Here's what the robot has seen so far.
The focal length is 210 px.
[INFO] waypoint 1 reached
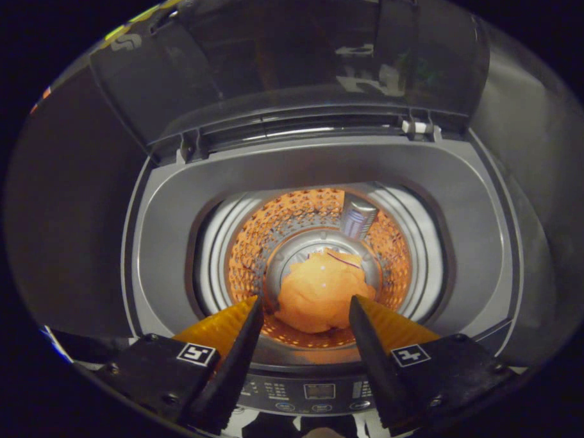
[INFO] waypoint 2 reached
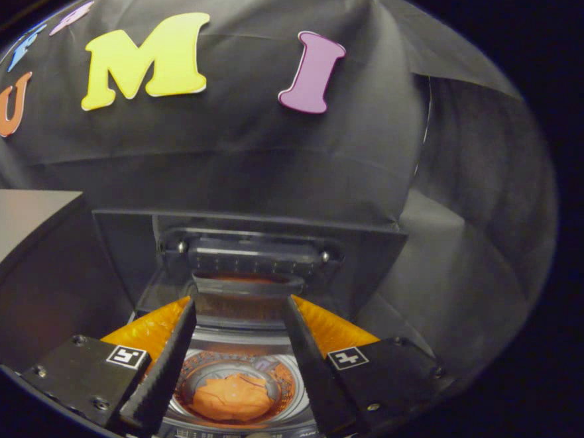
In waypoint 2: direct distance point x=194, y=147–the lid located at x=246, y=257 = 44.0 cm.
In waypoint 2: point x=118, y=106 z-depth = 33.2 cm.
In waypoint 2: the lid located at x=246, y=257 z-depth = 19.7 cm.
